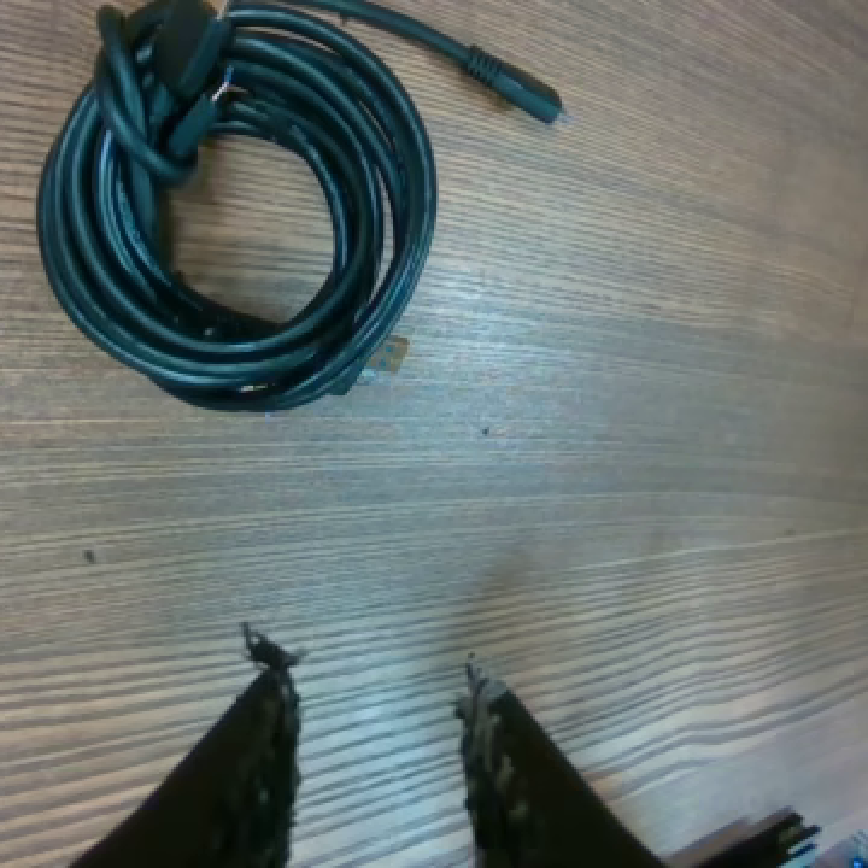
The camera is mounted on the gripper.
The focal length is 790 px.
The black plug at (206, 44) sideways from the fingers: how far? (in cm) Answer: 4.4 cm to the left
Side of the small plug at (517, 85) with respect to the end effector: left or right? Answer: Right
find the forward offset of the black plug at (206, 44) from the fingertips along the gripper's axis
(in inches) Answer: 5.3 in
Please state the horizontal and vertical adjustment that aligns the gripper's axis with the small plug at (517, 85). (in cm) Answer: 4.5 cm to the right; 6.2 cm up
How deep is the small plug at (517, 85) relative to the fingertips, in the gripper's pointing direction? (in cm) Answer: 23.4 cm
